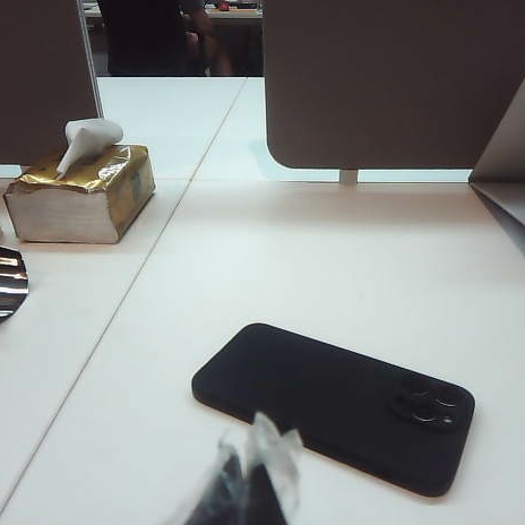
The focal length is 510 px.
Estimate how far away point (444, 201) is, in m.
0.596
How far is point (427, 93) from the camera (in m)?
0.583
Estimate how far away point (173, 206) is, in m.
0.589
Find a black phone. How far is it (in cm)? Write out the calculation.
Pixel: (386, 419)
Edges: (209, 363), (463, 447)
Apparent size = √((463 − 209)² + (447 − 363)²) = 268 px
Actual size ≈ 16.0 cm
Depth = focal length × actual size / apparent size = 510 × 16.0 / 268 = 30.4 cm
